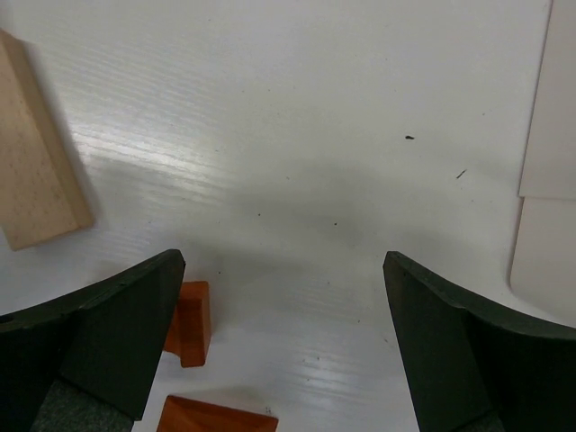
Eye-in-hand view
Q1. Would you say the tan bar at (x=35, y=154) sits under 10 cm away from the camera?
a. No
b. Yes
A1. a. No

Q2. Would you say the spot at pixel (x=281, y=91) sits under 40 cm away from the camera?
a. No
b. Yes
A2. b. Yes

Q3. Would you say the spot at pixel (x=410, y=237) sits under 10 cm away from the camera?
a. No
b. Yes
A3. a. No

Q4. Would you say the spot at pixel (x=360, y=17) sits under 8.6 cm away from the camera?
a. No
b. Yes
A4. a. No

